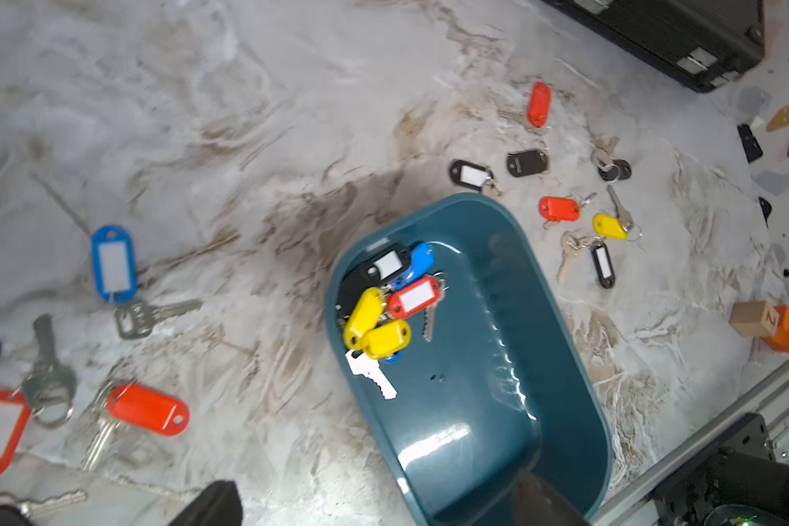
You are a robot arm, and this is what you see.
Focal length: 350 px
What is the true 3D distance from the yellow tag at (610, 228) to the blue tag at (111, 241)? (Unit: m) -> 0.453 m.
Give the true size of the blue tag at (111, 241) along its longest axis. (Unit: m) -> 0.048 m.
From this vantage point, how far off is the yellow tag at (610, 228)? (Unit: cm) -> 38.0 cm.
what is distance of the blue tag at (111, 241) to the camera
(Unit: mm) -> 228 mm.
